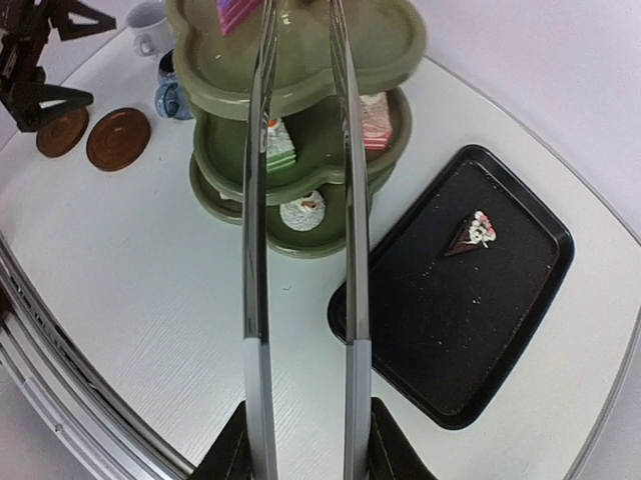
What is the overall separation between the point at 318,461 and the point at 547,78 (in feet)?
2.07

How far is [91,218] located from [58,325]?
0.527ft

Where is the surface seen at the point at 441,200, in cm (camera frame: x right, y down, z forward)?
(17.6, -5.5, 45.0)

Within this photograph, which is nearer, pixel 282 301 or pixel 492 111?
pixel 282 301

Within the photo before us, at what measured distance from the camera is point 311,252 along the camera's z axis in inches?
16.10

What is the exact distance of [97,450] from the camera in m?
0.33

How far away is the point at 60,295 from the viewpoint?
15.35 inches

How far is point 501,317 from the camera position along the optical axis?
40.9 cm

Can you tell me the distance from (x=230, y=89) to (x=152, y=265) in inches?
11.46

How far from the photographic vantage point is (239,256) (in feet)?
1.36

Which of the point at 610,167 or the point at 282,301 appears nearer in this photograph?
the point at 282,301

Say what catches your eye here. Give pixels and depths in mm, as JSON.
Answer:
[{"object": "pale cup", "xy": [151, 28], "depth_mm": 411}, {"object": "black tray", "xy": [471, 341], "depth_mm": 400}]

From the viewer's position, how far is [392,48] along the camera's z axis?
0.687 feet

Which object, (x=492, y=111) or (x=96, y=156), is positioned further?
(x=492, y=111)

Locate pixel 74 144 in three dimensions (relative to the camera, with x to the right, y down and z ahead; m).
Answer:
(-0.387, -0.156, 0.451)

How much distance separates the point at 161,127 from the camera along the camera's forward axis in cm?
46.4

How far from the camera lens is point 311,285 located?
413mm

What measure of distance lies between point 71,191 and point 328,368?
448 millimetres
